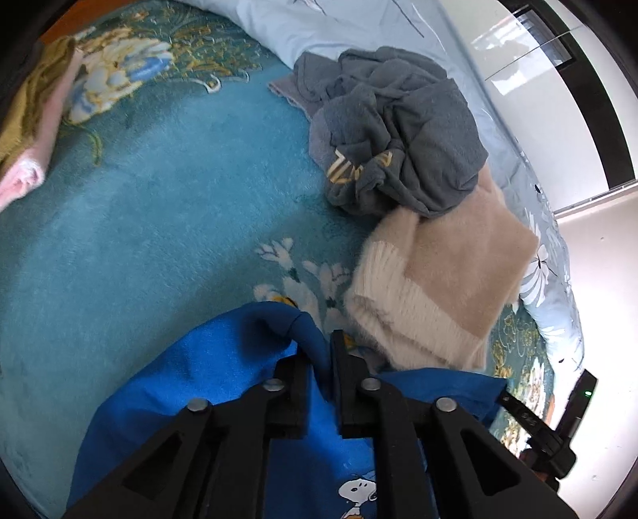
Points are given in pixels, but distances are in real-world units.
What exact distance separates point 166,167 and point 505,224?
0.431m

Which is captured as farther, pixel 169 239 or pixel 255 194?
pixel 255 194

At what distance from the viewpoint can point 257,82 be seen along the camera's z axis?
9.41 inches

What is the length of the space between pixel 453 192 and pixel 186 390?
332 mm

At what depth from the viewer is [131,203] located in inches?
6.46

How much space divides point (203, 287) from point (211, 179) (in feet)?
0.331

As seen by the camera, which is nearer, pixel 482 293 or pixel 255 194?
pixel 255 194

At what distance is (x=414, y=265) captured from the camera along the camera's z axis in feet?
0.792

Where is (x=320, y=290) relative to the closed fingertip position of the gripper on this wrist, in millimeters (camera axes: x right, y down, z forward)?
(3, -20, 103)

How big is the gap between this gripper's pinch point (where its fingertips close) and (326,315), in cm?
10.2

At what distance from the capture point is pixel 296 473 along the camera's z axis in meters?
0.172

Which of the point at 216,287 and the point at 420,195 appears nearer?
the point at 216,287

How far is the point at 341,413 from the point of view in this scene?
67 mm

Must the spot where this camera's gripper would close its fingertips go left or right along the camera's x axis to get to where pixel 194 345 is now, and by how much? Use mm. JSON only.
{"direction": "left", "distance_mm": 70}

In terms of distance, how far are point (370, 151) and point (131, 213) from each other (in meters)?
0.236

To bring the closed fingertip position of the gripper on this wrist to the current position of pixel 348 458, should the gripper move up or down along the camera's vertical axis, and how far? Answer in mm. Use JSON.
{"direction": "down", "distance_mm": 149}

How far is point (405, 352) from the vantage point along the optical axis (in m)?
0.243

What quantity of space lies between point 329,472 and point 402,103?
416mm

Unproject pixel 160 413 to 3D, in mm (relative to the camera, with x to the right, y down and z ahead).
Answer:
(-123, 108, 140)

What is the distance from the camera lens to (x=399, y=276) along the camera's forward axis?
21.7 cm

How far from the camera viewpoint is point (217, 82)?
215 millimetres

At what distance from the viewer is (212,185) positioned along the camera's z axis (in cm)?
20.1

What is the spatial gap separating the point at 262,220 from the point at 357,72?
0.222 meters

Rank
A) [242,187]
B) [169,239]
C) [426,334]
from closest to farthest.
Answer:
[169,239] → [242,187] → [426,334]

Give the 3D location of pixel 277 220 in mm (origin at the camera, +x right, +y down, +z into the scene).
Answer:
(-38, -51, 224)

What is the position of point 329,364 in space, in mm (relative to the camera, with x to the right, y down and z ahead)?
(5, 36, 94)

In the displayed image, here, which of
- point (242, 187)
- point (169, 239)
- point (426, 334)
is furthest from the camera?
point (426, 334)
